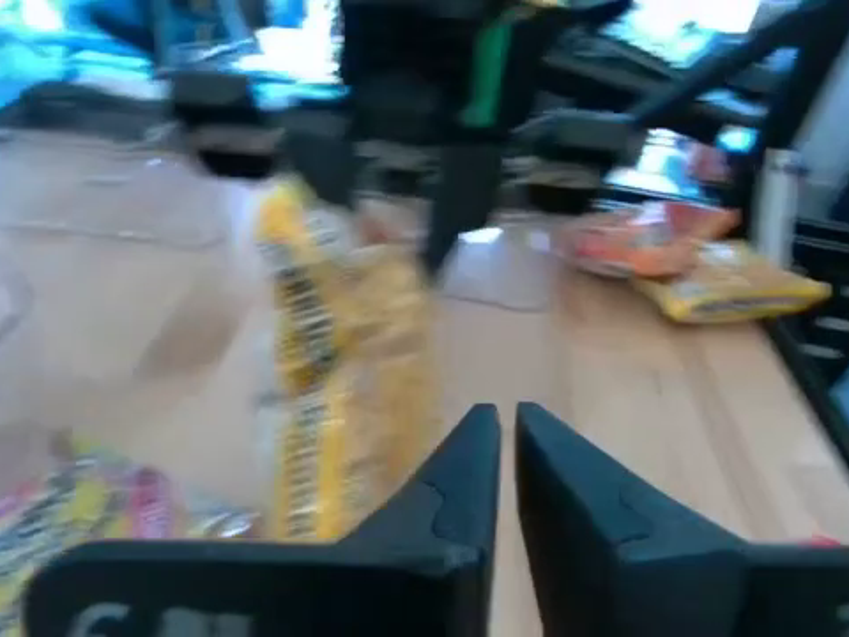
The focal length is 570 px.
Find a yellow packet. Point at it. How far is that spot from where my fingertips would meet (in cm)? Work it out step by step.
Where the fingertips would meet: at (501, 424), depth ≈ 11.0 cm
Yellow packet: at (733, 291), depth ≈ 47.4 cm
Ahead = object depth − fingertip depth = 47.4 − 11.0 = 36.4 cm
Right of the fingertips ≈ 22.6 cm
Down from the fingertips ≈ -4.6 cm
Distance = √(ahead² + right² + down²) = √(36.4² + 22.6² + (-4.6)²) = 43.1 cm
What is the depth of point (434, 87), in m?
0.232
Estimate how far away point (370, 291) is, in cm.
18.7
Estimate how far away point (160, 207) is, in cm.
49.1
